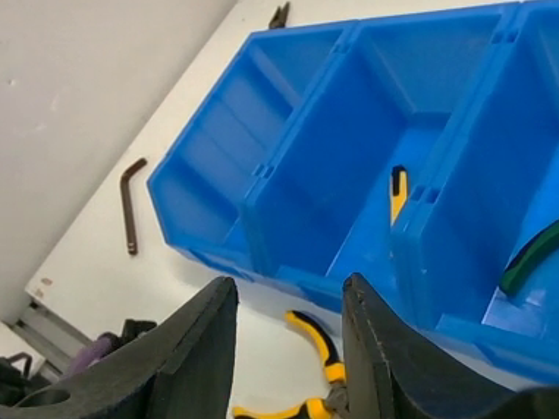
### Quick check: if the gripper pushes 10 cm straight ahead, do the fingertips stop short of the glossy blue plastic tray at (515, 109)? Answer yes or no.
yes

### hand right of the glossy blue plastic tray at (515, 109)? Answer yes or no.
no

